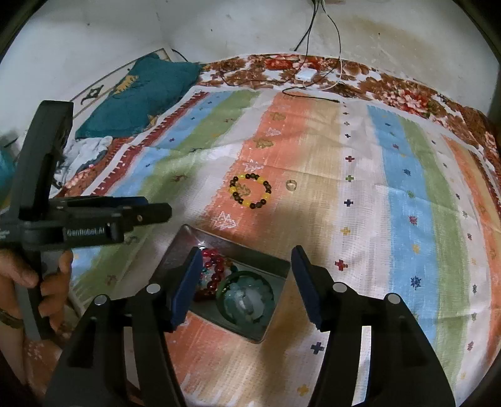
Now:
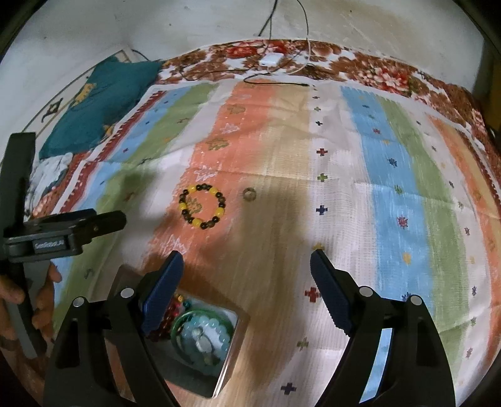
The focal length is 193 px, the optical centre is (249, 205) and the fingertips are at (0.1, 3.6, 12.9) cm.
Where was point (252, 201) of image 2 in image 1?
[293, 191]
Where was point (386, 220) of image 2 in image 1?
[399, 216]
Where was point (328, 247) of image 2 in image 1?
[352, 231]
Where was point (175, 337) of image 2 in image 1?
[220, 298]
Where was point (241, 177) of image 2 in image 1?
[284, 171]
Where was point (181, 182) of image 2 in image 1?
[230, 170]
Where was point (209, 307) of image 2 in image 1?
[254, 270]
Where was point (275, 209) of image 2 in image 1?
[312, 199]
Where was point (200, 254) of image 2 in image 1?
[248, 228]
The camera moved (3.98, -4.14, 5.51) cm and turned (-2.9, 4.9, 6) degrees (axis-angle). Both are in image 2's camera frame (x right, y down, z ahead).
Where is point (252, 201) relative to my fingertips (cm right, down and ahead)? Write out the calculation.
Same point in image 1: (293, 191)
Lens distortion: small
Corrected for the turn = (293, 191) rotated by (2.9, -4.9, -6) degrees = (274, 178)
Parallax in y = 178 - 201 = -23 px
Pixels from centre = 178 - 205 = -27 px
Depth = (focal length * move down - pixels from centre * move ahead) / parallax = (193 * (-4.14) - (-27) * 5.51) / (-23) = (-799.02 - (-148.77)) / (-23) = -650.25 / (-23) = 28.3 cm
Right of the camera = (x - centre x) * depth / focal length = (252 - 249) * 28.3 / 193 = 0.4 cm
Down from the camera = (y - centre y) * depth / focal length = (201 - 205) * 28.3 / 193 = -0.6 cm
Offset = (right, down, depth) - fingertips = (0.4, -0.6, 28.3) - (0.1, 3.6, 12.9) = (0.3, -4.2, 15.4) cm
Between the fingers? no
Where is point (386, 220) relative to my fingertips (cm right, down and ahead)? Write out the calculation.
Same point in image 1: (399, 216)
Lens distortion: too large to triangulate
Depth by eye ~ 22.6 cm
Right of the camera ~ 19.7 cm
Down from the camera ~ 2.2 cm
Offset = (right, down, depth) - fingertips = (19.7, 2.2, 22.6) - (0.1, 3.6, 12.9) = (19.6, -1.4, 9.7) cm
Between the fingers? no
